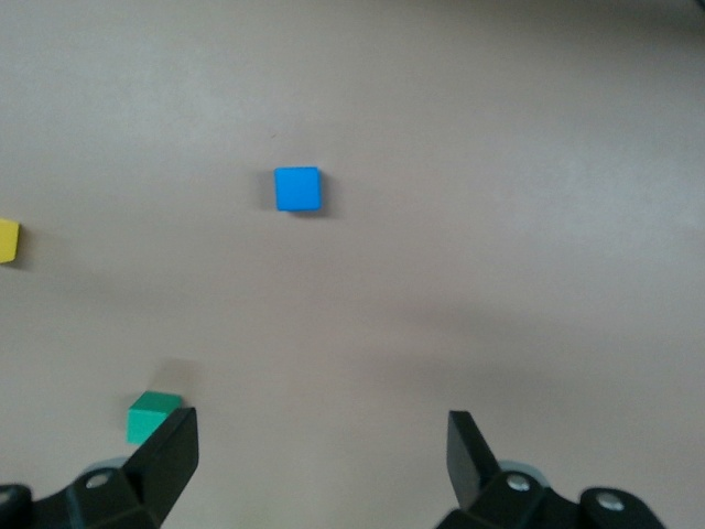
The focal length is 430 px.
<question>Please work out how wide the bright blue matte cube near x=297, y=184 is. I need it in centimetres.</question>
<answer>5.2 cm</answer>
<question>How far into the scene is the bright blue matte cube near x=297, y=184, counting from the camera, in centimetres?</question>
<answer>49.1 cm</answer>
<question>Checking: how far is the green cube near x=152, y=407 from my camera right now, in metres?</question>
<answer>0.539 m</answer>
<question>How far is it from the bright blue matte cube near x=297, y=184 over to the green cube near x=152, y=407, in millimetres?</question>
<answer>337 mm</answer>
